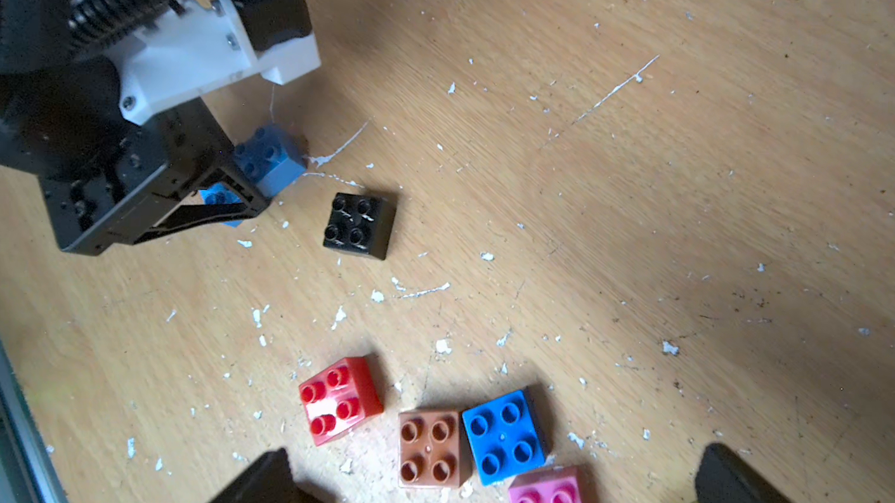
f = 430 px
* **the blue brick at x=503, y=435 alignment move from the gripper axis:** right: 1cm, down: 8cm
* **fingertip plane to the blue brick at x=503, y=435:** 7cm
